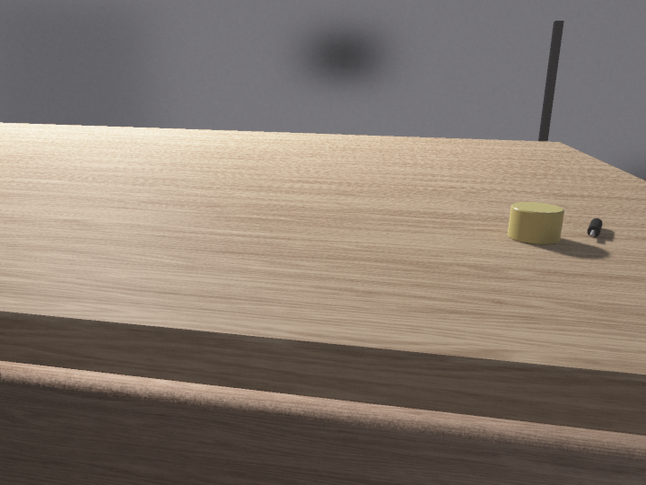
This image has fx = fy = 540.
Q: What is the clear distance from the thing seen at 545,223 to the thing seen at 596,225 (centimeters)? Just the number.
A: 2
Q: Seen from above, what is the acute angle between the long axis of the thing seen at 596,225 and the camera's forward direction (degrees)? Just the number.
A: 30
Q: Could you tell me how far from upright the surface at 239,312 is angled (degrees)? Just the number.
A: 90
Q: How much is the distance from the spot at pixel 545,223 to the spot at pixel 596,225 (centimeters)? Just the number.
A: 6
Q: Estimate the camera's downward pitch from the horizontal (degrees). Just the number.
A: 17
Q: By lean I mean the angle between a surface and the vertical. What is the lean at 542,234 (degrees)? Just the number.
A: 0
